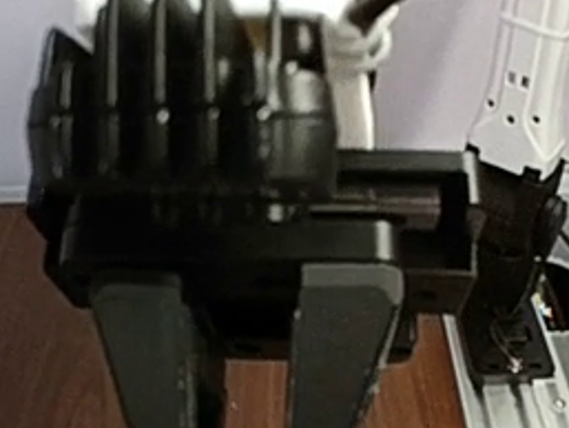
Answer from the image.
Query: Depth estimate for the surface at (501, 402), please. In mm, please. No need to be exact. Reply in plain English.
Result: Depth: 536 millimetres.
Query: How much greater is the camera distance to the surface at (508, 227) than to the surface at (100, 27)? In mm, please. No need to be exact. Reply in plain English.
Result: My estimate is 450 millimetres.
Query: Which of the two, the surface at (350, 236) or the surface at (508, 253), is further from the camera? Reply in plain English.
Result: Farther: the surface at (508, 253)
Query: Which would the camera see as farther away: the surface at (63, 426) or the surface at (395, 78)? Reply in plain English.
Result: The surface at (395, 78), it's more distant.
